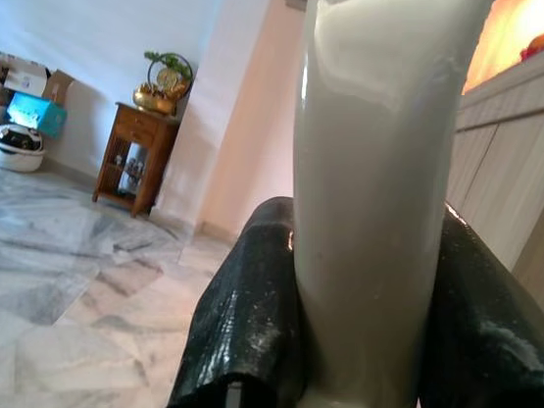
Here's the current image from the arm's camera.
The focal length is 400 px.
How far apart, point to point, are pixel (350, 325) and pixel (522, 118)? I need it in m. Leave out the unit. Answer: 1.026
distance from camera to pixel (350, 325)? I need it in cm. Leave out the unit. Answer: 5.8
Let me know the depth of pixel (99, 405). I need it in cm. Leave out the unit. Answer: 100.7
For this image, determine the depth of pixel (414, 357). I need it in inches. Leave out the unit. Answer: 2.4
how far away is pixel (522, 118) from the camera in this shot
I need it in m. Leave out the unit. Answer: 0.890
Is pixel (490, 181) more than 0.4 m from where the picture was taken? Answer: Yep
